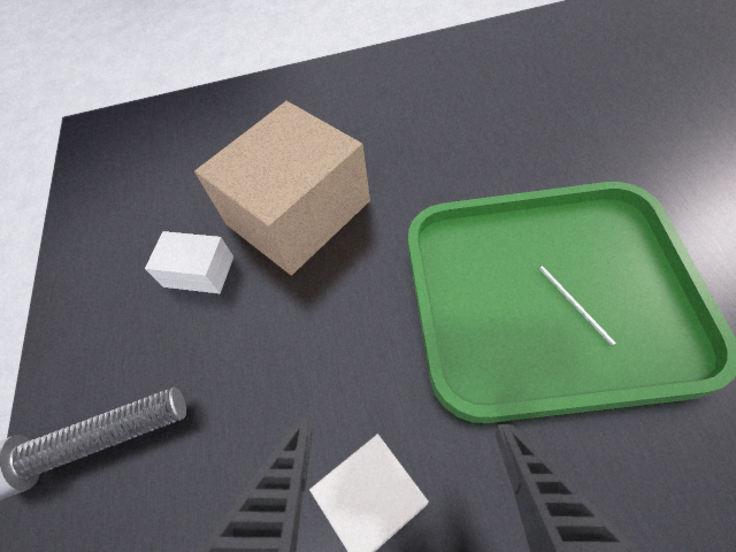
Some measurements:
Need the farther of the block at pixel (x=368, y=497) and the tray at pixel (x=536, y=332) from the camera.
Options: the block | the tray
the tray
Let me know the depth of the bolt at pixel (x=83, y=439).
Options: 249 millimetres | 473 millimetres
249 millimetres
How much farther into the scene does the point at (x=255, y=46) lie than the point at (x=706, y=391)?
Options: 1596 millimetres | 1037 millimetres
1596 millimetres
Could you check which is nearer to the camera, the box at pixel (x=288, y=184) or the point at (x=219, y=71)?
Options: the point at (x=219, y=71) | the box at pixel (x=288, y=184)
the box at pixel (x=288, y=184)
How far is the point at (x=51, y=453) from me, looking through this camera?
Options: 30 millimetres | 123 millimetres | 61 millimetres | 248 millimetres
248 millimetres
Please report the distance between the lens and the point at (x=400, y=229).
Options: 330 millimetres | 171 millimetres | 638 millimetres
330 millimetres
